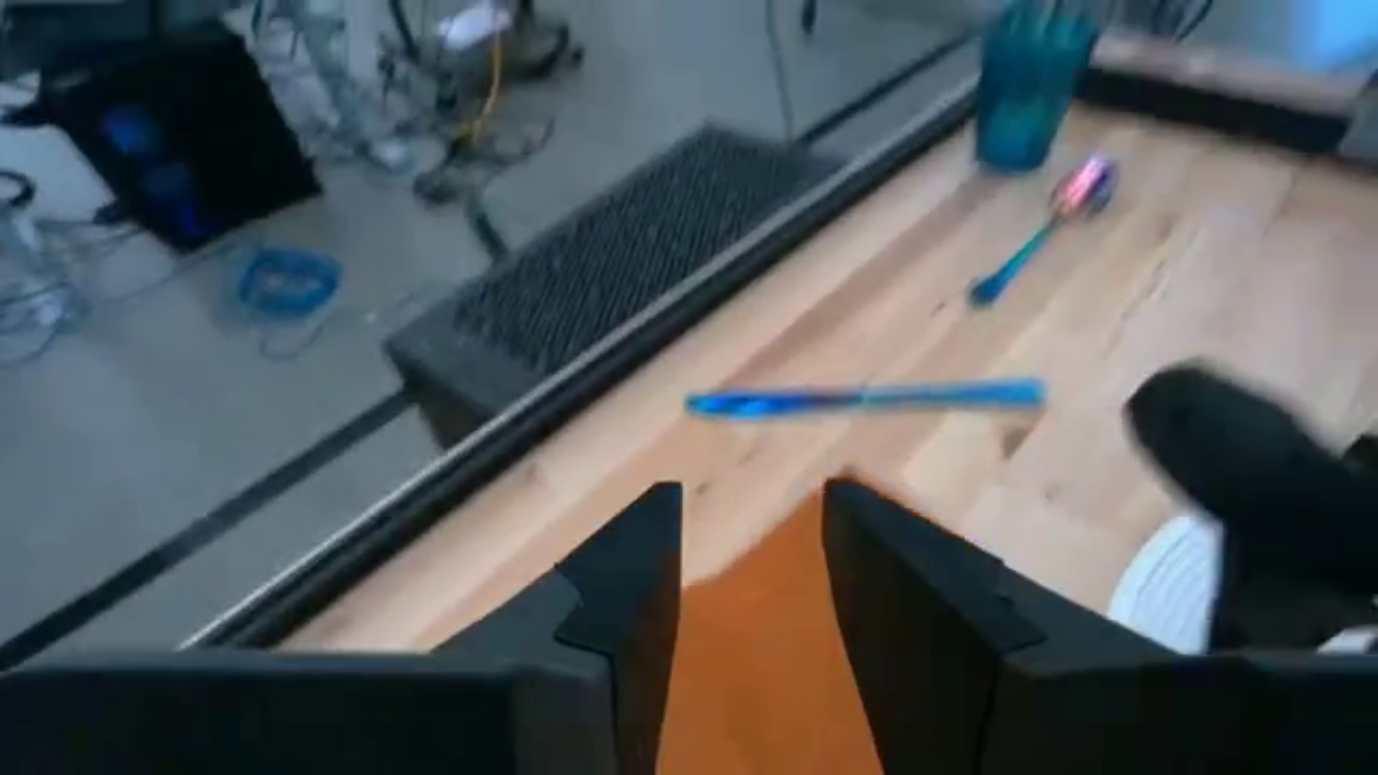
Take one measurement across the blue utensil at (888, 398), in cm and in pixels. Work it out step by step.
Real size: about 22.8 cm
Edges: (687, 406), (1045, 392)
Size in the image = sqrt((1045 - 687)^2 + (406 - 392)^2) = 358 px
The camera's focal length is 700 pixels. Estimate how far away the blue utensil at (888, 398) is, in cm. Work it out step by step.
Distance = focal length * real size / size in the image = 700 * 22.8 / 358 = 44.6 cm
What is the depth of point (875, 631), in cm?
8.5
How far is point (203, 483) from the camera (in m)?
1.43
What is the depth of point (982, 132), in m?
0.62
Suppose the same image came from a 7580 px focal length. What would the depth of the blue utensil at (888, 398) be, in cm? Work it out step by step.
Distance = focal length * real size / size in the image = 7580 * 22.8 / 358 = 482.7 cm
